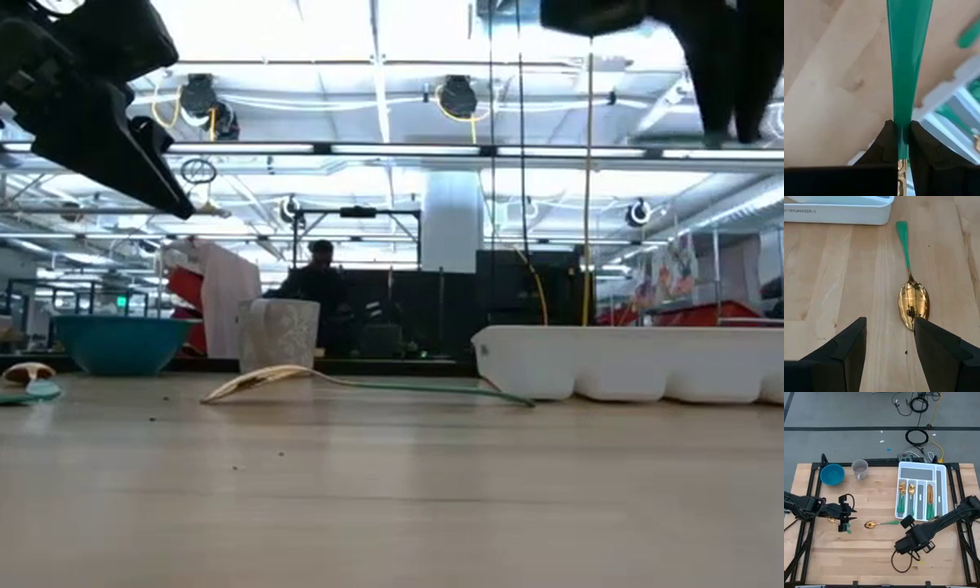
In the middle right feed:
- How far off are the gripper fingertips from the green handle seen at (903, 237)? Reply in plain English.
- Distance from the claw tips to the green handle seen at (903, 237) is estimated at 22.4 cm.
